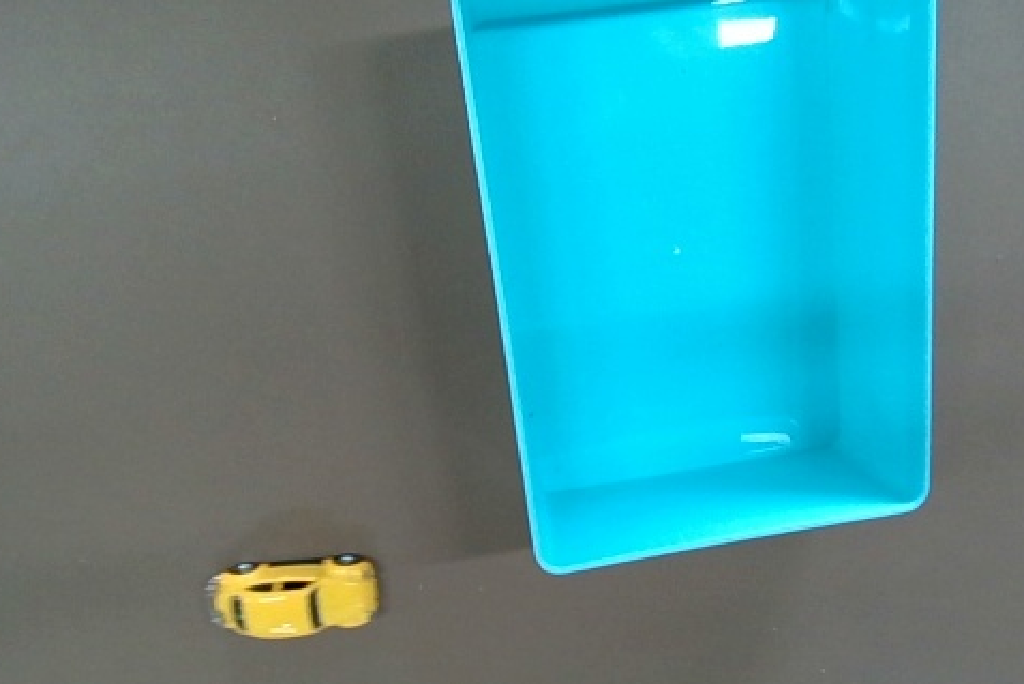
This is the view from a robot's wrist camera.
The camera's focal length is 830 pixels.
Prompt: gripper aperture needed for the yellow beetle car? No need to be exact.
Response: 5 cm

Prompt: Give me a length estimate for the yellow beetle car. No need to be exact.
Response: 11 cm

Prompt: Checking: how far is the turquoise bin from my camera right now? No need to be exact.
Response: 51 cm

